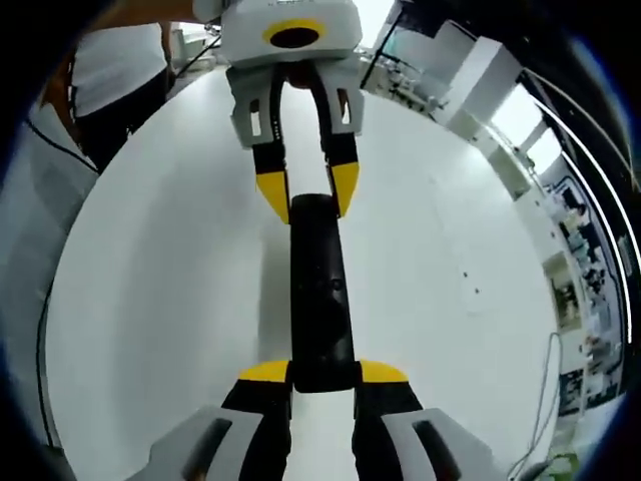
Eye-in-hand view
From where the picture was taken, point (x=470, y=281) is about 10.7 in away.
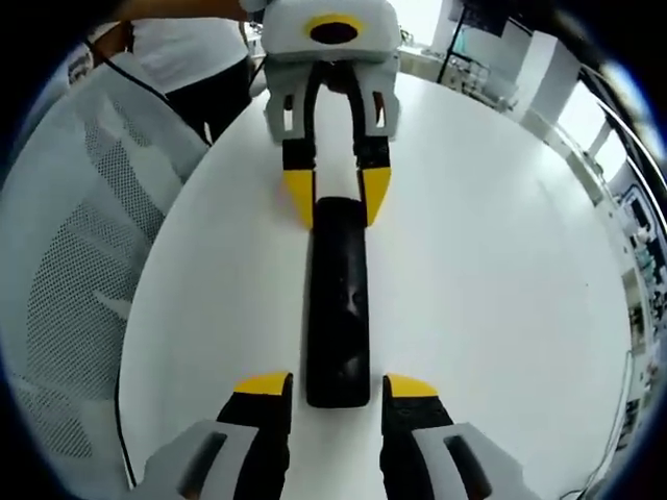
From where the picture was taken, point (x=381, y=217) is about 7.5 in away.
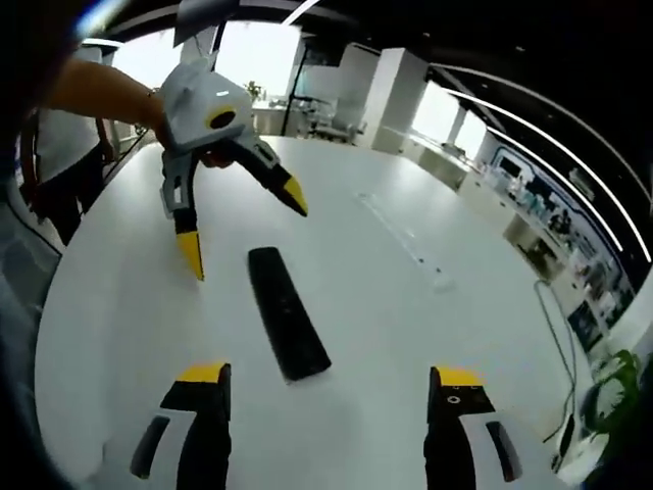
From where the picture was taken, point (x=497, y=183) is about 72.6 in away.
